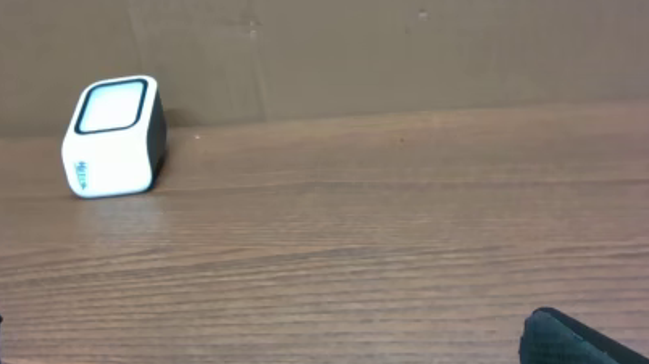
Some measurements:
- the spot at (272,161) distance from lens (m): 0.554
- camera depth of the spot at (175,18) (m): 0.599
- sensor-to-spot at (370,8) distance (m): 0.572
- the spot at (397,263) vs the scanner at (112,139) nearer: spot at (397,263)
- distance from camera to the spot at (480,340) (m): 0.331
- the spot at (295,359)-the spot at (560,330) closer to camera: spot at (560,330)
